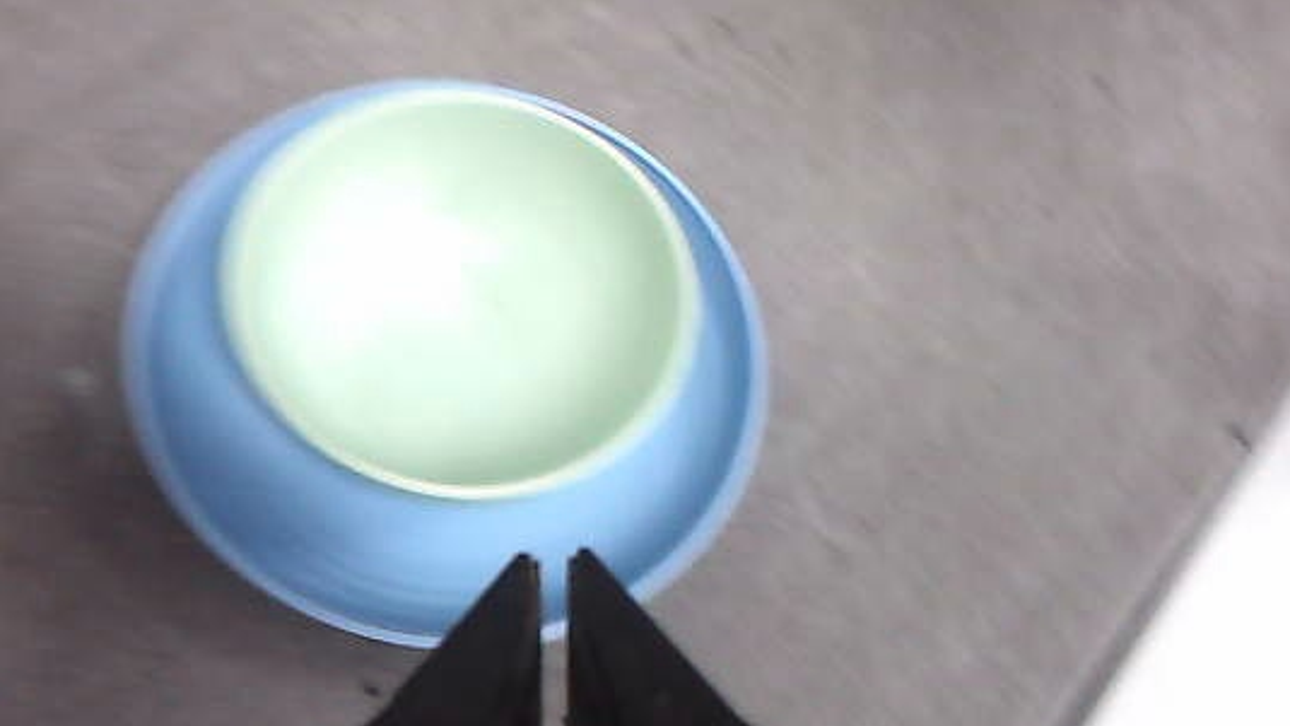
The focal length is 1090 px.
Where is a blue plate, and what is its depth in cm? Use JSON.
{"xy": [379, 560], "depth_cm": 31.5}
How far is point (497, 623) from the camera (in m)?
0.102
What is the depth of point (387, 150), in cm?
34.8
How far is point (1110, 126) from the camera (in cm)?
46.5
